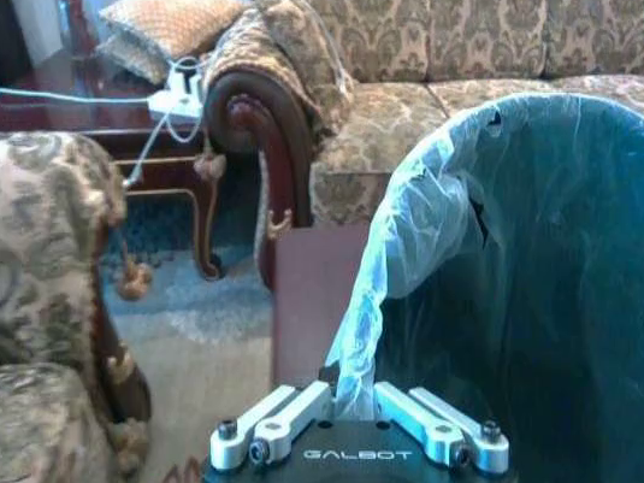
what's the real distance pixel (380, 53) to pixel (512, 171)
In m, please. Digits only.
1.522

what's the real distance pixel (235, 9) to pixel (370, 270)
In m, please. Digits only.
1.625

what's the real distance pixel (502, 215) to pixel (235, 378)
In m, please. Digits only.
1.124

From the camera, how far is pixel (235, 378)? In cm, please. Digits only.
123.7

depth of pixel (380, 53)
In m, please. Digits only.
1.635

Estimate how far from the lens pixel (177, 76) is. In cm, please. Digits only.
128.7

